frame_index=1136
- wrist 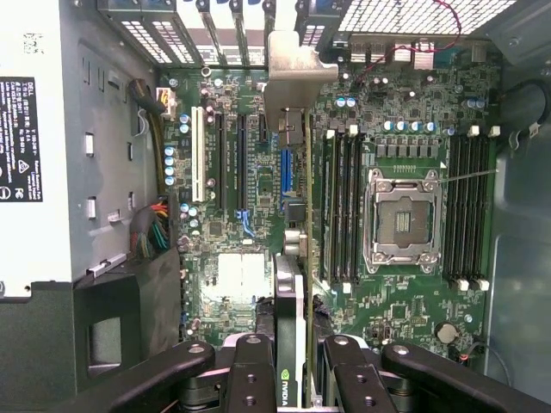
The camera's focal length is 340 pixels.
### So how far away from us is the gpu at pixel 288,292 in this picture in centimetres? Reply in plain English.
The estimated depth of the gpu at pixel 288,292 from the camera is 13.8cm.

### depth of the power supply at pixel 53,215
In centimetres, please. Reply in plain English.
From the lens, the power supply at pixel 53,215 is about 18.0cm away.

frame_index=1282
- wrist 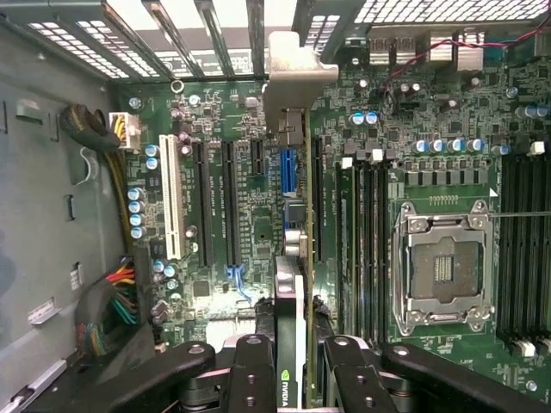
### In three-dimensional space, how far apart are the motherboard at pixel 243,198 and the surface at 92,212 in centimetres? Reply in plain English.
distance from the motherboard at pixel 243,198 to the surface at 92,212 is roughly 9.8cm

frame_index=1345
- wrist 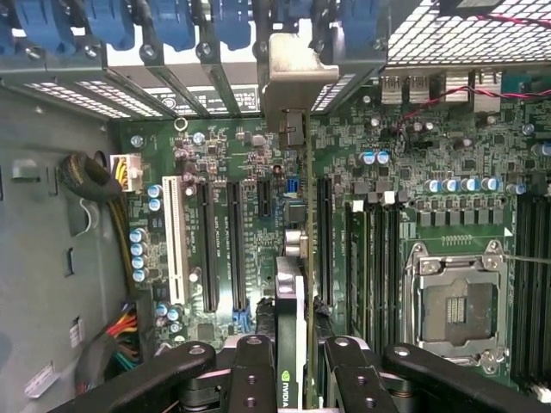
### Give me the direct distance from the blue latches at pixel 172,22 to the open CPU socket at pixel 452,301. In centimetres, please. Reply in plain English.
The real-world distance between the blue latches at pixel 172,22 and the open CPU socket at pixel 452,301 is approximately 24.6cm.

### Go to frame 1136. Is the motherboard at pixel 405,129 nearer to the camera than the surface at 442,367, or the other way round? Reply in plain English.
Between the surface at 442,367 and the motherboard at pixel 405,129, the one that comes first in depth is the surface at 442,367.

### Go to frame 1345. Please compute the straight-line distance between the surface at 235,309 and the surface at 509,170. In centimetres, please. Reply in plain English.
The vector from the surface at 235,309 to the surface at 509,170 has a length of 21.6cm.

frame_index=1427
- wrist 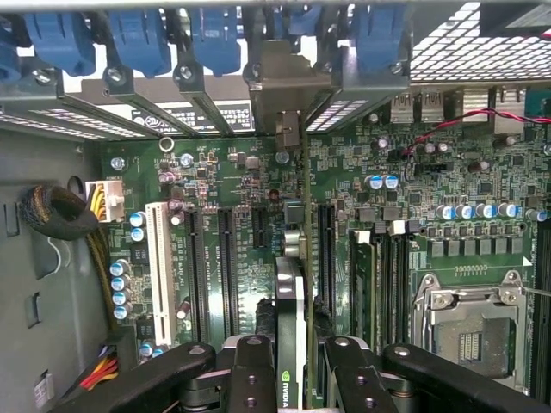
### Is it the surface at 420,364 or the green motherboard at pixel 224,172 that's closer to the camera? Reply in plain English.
Weighing the surface at 420,364 against the green motherboard at pixel 224,172 for camera distance, the nearer is the surface at 420,364.

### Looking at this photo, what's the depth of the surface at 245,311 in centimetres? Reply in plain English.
The surface at 245,311 lies at roughly 21.7cm from the camera.

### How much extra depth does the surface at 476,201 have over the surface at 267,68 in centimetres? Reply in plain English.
The front-to-back separation from the surface at 267,68 back to the surface at 476,201 is 11.7cm.

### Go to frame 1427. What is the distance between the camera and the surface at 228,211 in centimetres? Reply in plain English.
The surface at 228,211 lies at roughly 20.7cm from the camera.

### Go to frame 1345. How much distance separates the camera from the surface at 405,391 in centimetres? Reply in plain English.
From the look of it, the surface at 405,391 is 9.3cm from the camera.

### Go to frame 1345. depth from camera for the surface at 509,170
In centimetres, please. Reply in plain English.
Along the camera's viewing axis, the surface at 509,170 is 23.7cm out.

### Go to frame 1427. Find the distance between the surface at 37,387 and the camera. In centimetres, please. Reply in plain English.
The surface at 37,387 is at a depth of 15.3cm.

